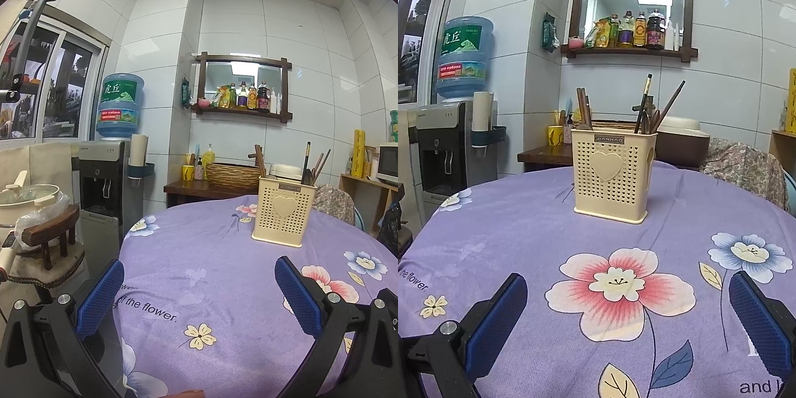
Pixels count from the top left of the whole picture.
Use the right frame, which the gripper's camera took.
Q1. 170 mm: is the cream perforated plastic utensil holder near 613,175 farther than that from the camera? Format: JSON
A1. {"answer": true}

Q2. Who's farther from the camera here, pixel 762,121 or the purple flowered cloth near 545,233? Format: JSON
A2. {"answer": "pixel 762,121"}

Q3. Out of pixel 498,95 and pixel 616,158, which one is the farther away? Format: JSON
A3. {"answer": "pixel 498,95"}

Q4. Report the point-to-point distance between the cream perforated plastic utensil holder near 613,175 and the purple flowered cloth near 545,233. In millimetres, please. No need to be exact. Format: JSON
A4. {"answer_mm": 147}

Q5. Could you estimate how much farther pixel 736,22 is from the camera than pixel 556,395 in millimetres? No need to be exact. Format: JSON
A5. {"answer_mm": 875}

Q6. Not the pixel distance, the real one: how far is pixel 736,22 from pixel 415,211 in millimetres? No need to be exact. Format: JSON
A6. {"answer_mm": 2022}

